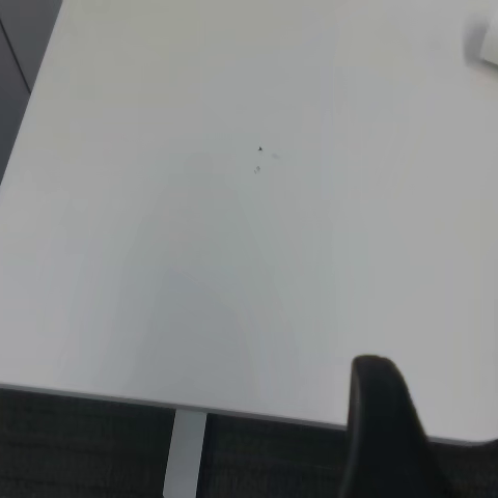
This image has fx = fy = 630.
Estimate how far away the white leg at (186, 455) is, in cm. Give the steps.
Physical span ~ 5.5 cm
Edge pixels: (169, 453), (200, 457)
Span in the image = sqrt((200 - 169)**2 + (457 - 453)**2) = 31 px
Distance = focal length * physical span / span in the image = 630 * 5.5 / 31 = 111.8 cm
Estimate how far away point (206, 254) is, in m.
0.529
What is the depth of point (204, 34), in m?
0.640
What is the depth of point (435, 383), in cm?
47.7
